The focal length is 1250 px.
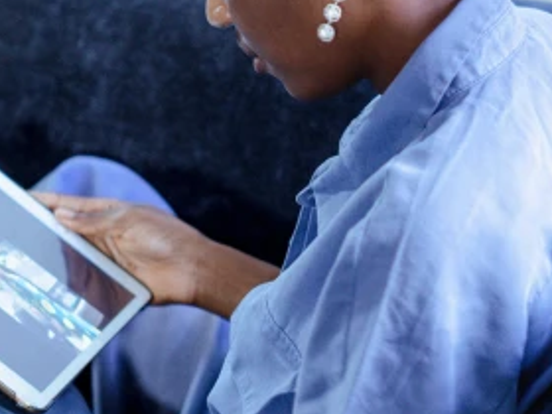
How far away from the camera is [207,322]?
1.17 m

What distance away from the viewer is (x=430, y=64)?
0.80m

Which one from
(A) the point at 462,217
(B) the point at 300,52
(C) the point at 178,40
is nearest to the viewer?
(A) the point at 462,217

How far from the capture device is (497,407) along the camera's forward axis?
0.69 m

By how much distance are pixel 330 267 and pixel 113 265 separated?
0.42 m

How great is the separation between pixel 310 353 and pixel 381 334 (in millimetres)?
75

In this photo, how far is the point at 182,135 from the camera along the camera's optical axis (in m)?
1.29

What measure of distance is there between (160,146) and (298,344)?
1.88ft

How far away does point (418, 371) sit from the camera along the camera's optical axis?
0.66 meters

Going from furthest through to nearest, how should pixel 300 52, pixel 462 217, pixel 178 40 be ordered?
pixel 178 40, pixel 300 52, pixel 462 217

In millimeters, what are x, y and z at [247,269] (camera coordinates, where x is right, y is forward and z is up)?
(-26, 1148, -57)

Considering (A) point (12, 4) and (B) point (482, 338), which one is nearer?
(B) point (482, 338)

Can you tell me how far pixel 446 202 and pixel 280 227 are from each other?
613mm

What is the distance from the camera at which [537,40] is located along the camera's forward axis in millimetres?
841

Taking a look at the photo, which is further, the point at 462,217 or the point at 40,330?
the point at 40,330

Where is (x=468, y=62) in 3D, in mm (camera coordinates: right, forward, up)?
(124, 802, 93)

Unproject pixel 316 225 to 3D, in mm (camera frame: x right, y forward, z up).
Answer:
(30, 929, -14)

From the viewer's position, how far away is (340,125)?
1.24m

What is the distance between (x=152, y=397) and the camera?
46.6 inches

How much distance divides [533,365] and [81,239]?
1.73ft

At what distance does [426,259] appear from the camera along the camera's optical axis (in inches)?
26.0

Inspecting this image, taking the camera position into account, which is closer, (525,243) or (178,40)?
(525,243)

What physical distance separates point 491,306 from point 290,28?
0.27 metres
